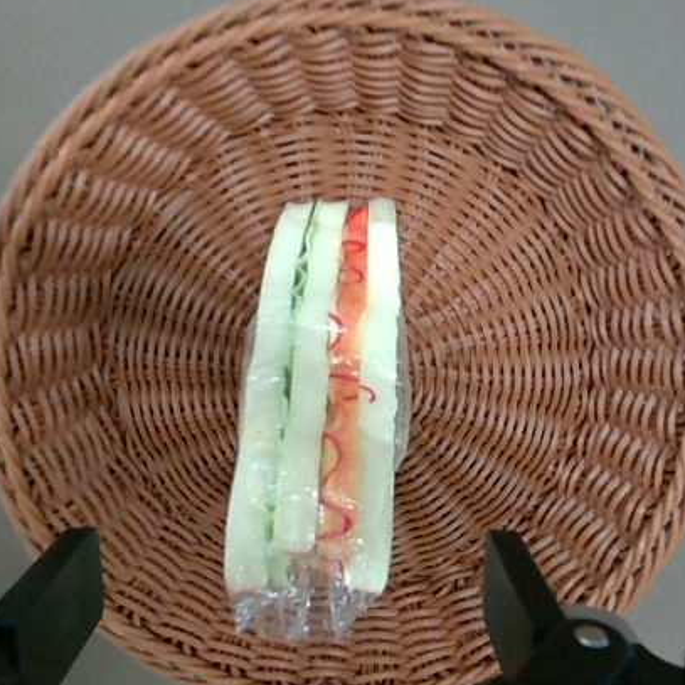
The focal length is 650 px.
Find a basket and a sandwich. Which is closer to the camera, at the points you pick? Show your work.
Basket: pixel (568, 340), depth: about 28.9 cm
Sandwich: pixel (317, 409), depth: about 20.4 cm
Compare the depths: 20.4 < 28.9
Answer: sandwich
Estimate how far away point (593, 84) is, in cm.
22.9
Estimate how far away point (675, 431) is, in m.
0.26
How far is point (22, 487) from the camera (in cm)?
26.0
